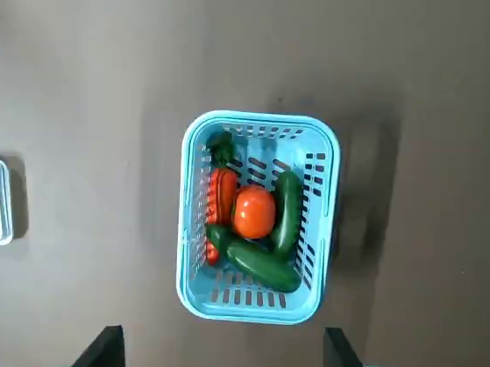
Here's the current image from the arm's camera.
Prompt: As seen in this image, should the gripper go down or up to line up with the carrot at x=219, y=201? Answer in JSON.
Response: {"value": "up"}

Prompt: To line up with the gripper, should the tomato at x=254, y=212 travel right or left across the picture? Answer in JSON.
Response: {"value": "left"}

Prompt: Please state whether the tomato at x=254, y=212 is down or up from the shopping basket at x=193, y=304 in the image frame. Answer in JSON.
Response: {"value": "up"}

